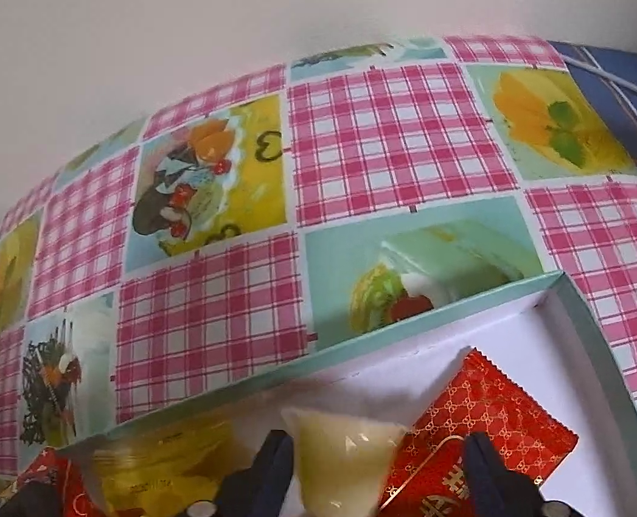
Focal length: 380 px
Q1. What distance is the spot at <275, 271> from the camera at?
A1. 7.8 inches.

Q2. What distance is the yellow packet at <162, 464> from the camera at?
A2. 4.9 inches.

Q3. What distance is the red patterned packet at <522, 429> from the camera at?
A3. 4.7 inches.

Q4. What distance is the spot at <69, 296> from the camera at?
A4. 9.5 inches.

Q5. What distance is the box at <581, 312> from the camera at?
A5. 4.7 inches.

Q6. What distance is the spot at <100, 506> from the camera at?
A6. 4.3 inches.

